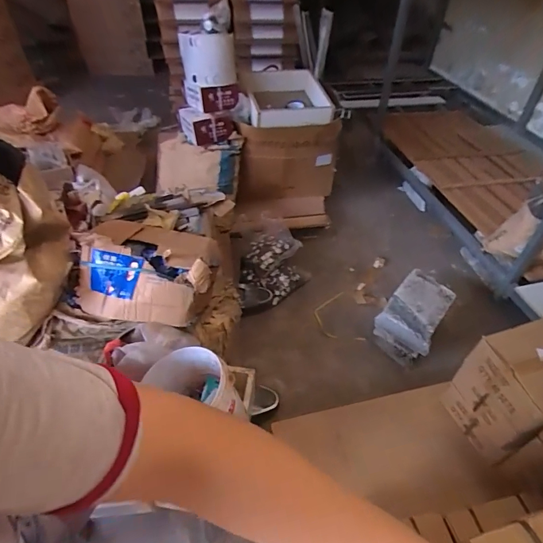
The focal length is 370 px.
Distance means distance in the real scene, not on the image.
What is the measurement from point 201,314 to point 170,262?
250 millimetres

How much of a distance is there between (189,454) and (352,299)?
5.250 ft

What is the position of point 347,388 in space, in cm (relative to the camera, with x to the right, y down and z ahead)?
(32.9, 50.5, 158.7)

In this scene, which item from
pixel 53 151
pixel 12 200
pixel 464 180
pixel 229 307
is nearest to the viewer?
pixel 12 200

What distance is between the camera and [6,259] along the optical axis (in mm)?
1069

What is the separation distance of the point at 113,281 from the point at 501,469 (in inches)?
54.26

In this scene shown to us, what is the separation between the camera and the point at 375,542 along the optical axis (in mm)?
279

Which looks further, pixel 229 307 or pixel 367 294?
pixel 367 294

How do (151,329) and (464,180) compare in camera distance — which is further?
(464,180)

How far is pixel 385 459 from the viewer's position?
1304mm

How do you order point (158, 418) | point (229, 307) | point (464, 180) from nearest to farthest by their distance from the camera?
1. point (158, 418)
2. point (229, 307)
3. point (464, 180)

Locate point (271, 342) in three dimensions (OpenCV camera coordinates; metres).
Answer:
(-0.001, 0.326, 1.690)

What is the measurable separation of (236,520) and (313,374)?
138.5 centimetres

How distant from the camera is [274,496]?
0.297 m

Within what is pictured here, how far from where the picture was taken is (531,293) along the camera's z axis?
5.451 feet

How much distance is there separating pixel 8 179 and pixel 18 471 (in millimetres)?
1158

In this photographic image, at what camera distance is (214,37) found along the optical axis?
1664 millimetres

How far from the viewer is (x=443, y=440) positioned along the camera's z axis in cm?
127.2

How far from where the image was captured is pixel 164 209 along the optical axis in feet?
5.168

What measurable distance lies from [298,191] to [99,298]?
1.237 meters

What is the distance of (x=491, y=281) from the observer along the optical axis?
5.998 ft

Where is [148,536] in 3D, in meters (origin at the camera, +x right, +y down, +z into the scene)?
(-0.373, 0.809, 1.119)

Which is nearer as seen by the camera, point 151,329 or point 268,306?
point 151,329
